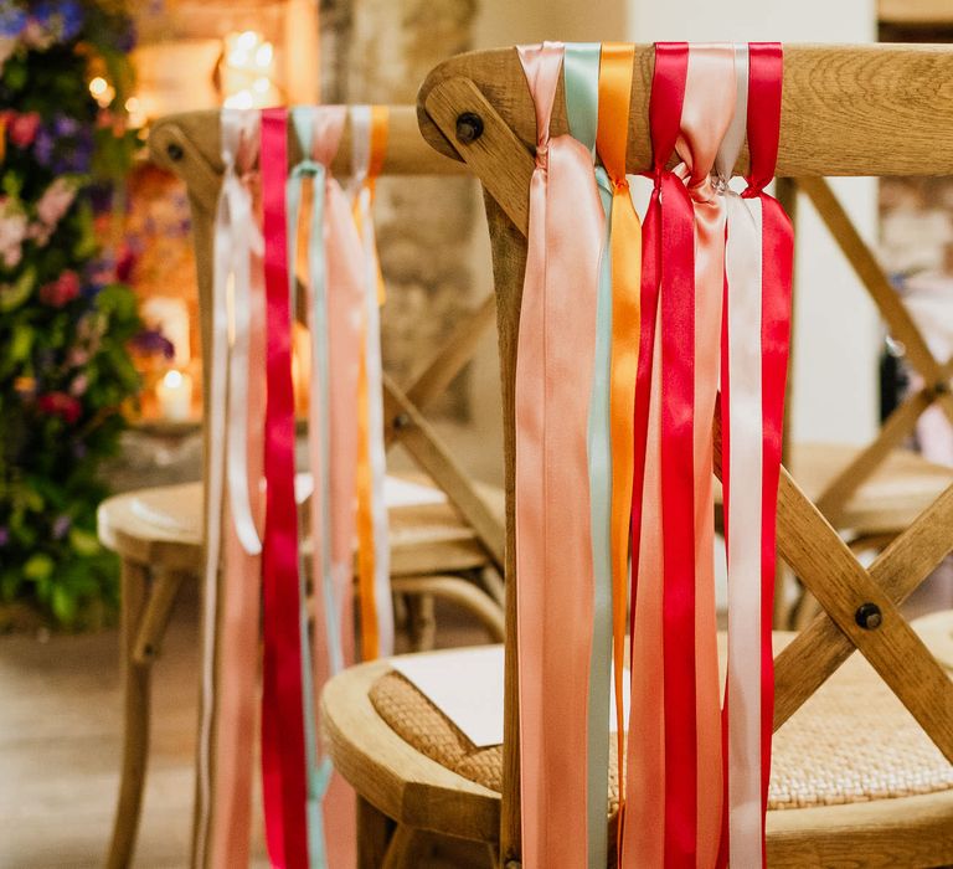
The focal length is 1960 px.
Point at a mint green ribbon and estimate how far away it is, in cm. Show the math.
Pixel: (318, 499)
Endpoints: (305, 108), (324, 865)
Size in the image = √((324 - 305)² + (865 - 108)²) = 757 px
True size ≈ 62.1 cm
Distance from the camera = focal length · true size / size in the image = 1960 · 62.1 / 757 = 160.8 cm
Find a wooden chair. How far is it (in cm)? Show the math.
Pixel: (415, 529)
Endpoints: (123, 864), (408, 107)
Size in the image = √((408 - 123)² + (864 - 107)²) = 809 px
True size ≈ 75.7 cm
Distance from the camera = focal length · true size / size in the image = 1960 · 75.7 / 809 = 183.4 cm
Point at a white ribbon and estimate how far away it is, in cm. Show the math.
Pixel: (741, 498)
Endpoints: (741, 45), (747, 864)
Size in the image = √((747 - 741)² + (864 - 45)²) = 819 px
True size ≈ 45.9 cm
Distance from the camera = focal length · true size / size in the image = 1960 · 45.9 / 819 = 109.8 cm
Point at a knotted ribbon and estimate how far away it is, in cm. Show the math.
Pixel: (706, 243)
Endpoints: (706, 45), (706, 864)
Size in the image = 864 - 45 = 819 px
True size ≈ 45.6 cm
Distance from the camera = focal length · true size / size in the image = 1960 · 45.6 / 819 = 109.1 cm
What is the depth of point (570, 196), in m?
1.050
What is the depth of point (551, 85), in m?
1.037
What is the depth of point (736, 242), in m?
1.092
